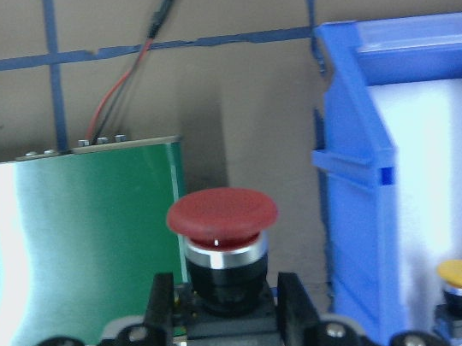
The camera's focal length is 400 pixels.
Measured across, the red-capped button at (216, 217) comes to 0.039 m.
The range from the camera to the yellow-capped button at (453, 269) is 0.327 m.
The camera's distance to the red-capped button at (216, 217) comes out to 0.138 m.
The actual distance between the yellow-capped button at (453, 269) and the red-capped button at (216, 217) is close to 0.289 m.
